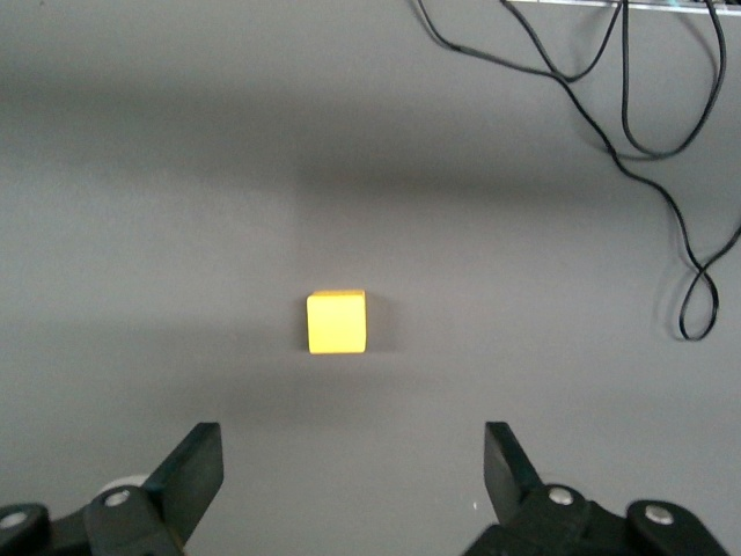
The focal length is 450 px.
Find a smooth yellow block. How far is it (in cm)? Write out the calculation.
Position in the image: (336, 313)
Edges: (308, 322), (365, 321)
Span in the image = sqrt((365 - 308)^2 + (322 - 321)^2) = 57 px
Actual span: about 5.0 cm
Depth = focal length * actual span / span in the image = 450 * 5.0 / 57 = 39.5 cm
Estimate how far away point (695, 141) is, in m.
0.43
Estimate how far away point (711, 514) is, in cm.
46.6
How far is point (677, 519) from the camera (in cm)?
9.3
